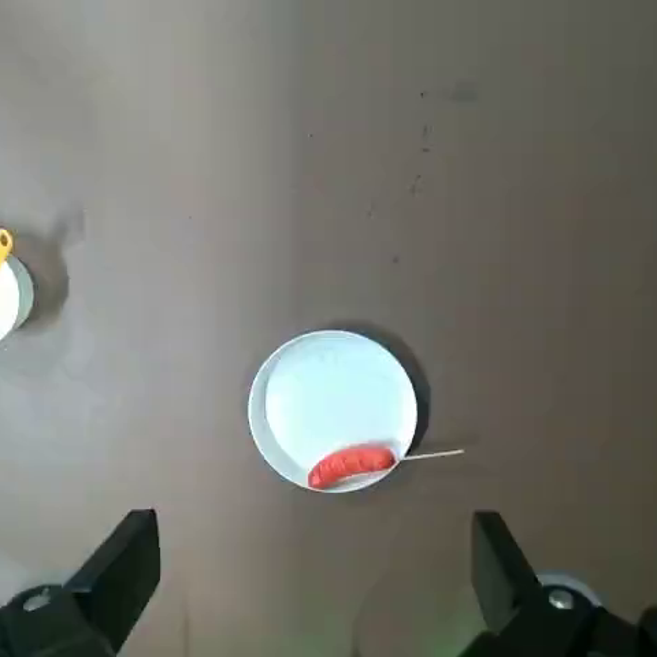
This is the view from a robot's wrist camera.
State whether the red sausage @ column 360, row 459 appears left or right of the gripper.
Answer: right
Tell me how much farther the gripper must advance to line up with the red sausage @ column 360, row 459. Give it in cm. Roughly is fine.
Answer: 41
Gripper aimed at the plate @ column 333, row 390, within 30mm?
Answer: No
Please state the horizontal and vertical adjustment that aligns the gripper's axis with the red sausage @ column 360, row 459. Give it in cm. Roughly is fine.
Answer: 2 to the right, 13 down
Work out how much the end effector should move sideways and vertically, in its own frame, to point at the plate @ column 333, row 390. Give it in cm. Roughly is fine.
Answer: 1 to the left, 6 down
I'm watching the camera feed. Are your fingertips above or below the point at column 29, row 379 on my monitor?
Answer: Below
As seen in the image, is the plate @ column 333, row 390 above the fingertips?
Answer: Yes
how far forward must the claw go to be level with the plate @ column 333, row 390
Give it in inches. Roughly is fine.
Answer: 17
